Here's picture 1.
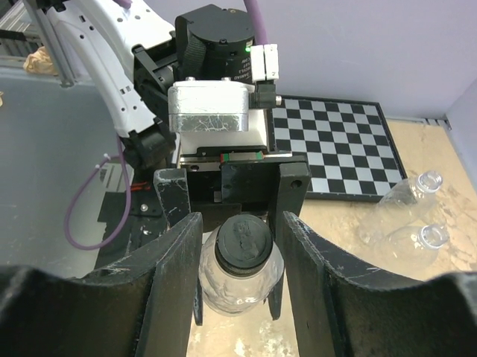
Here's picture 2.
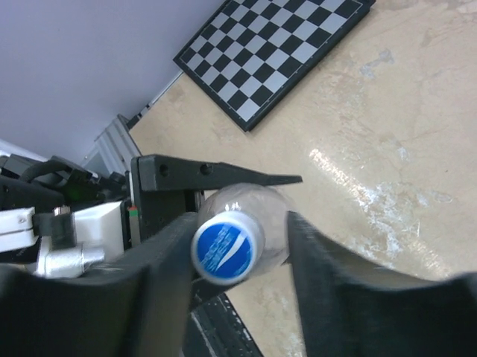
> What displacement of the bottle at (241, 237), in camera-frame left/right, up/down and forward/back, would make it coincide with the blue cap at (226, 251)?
left by 0.6 cm / down by 0.6 cm / forward by 0.1 cm
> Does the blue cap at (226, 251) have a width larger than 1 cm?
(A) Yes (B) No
(A) Yes
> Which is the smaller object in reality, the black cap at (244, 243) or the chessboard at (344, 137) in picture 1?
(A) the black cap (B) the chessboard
(A) the black cap
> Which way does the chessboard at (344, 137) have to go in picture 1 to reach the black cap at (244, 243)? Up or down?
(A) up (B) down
(B) down
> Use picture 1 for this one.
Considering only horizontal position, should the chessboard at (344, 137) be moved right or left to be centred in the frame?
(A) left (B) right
(A) left
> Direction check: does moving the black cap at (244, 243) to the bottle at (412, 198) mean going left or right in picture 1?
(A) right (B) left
(A) right
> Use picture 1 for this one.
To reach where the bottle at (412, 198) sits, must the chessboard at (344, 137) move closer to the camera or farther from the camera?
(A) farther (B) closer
(B) closer
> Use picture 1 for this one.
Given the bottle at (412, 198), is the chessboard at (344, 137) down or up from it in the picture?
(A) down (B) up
(B) up
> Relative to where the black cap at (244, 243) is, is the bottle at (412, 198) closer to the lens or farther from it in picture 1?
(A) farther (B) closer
(A) farther
